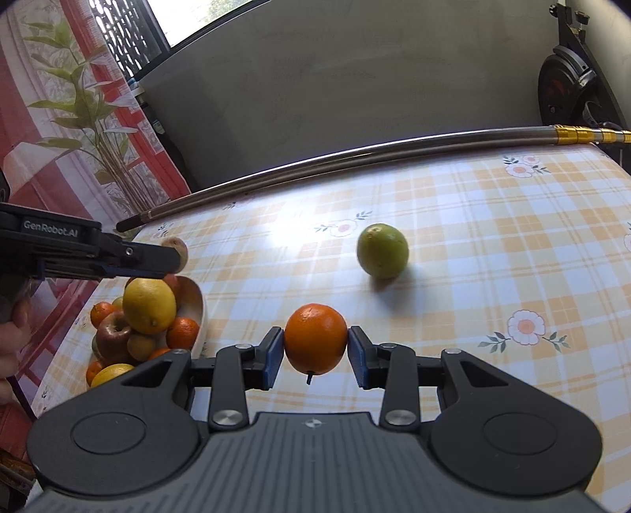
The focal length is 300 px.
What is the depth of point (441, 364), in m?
0.085
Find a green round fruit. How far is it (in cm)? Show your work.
Pixel: (383, 249)
Opposite edges: (382, 223), (382, 280)
Size in the image = 280 - 223 = 57 px
Physical size ≈ 4.8 cm
Depth = focal length * physical size / size in the image = 300 * 4.8 / 57 = 25.3 cm
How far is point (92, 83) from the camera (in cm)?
65.3
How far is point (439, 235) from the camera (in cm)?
26.8
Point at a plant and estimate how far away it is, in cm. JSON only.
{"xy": [91, 118], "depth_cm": 68.5}
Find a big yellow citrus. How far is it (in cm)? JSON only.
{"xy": [149, 300], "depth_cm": 23.6}
